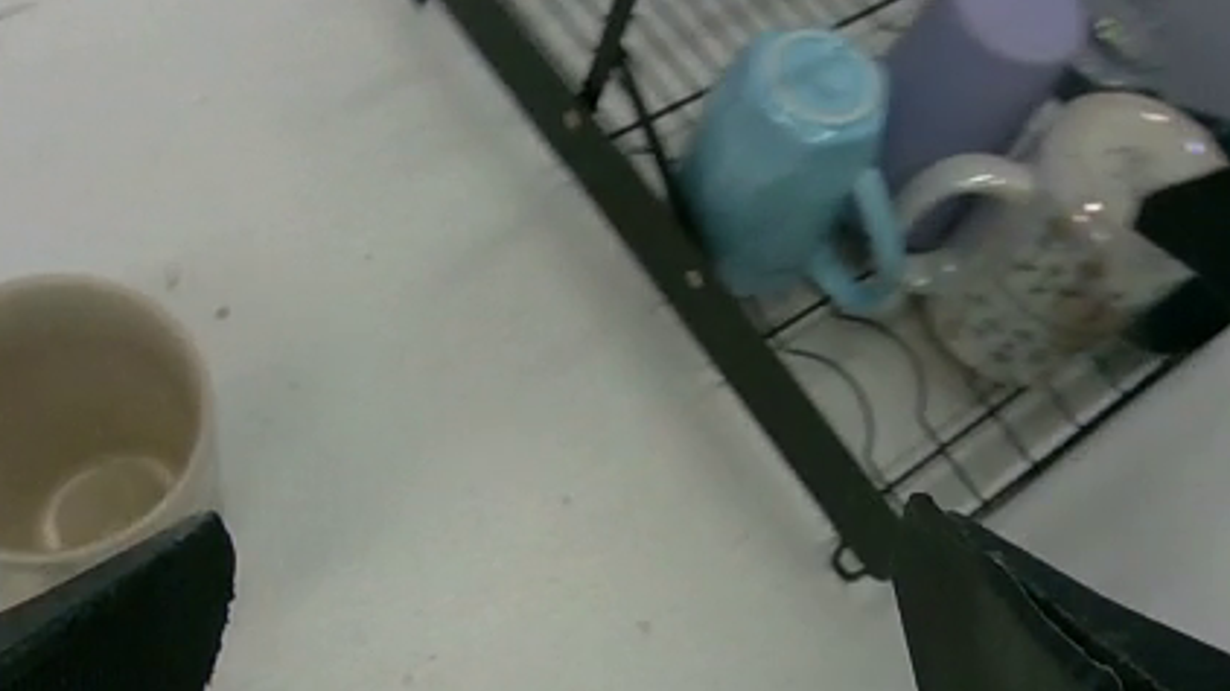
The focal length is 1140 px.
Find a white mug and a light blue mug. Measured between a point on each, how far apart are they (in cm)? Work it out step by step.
White mug: at (1047, 272), depth ≈ 47.4 cm
Light blue mug: at (779, 170), depth ≈ 45.5 cm
Offset across the image ≈ 12.1 cm
Depth offset = 47.4 − 45.5 = 1.9 cm
Distance = √(offset across the image² + depth offset²) = √(12.1² + 1.9²) = 12.2 cm
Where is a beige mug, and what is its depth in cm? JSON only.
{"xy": [48, 415], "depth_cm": 39.7}
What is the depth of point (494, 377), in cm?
52.0
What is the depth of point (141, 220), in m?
0.514
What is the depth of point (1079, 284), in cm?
46.8
